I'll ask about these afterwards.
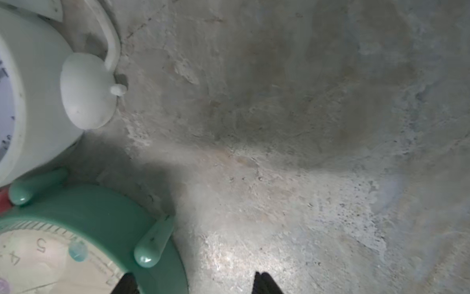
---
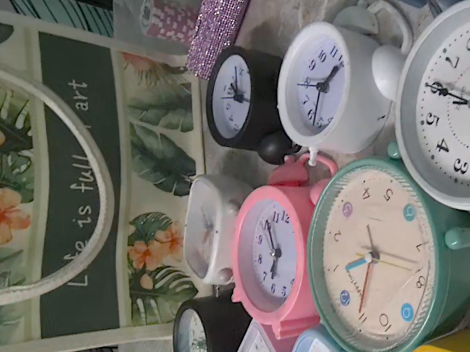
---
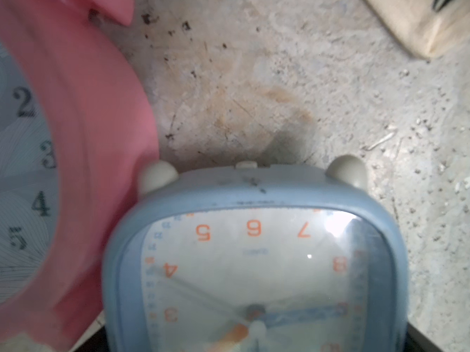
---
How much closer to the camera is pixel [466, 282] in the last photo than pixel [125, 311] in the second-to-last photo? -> 0.407 meters.
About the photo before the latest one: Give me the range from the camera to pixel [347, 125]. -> 0.340 meters.
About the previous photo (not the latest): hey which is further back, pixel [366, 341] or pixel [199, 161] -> Pixel [199, 161].
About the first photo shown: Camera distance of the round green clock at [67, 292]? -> 0.135 meters.
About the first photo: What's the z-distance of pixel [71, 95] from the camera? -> 0.117 meters.
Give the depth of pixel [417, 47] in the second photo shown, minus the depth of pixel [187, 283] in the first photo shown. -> 0.092 meters.
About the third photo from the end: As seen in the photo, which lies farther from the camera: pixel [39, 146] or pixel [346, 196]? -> Pixel [346, 196].
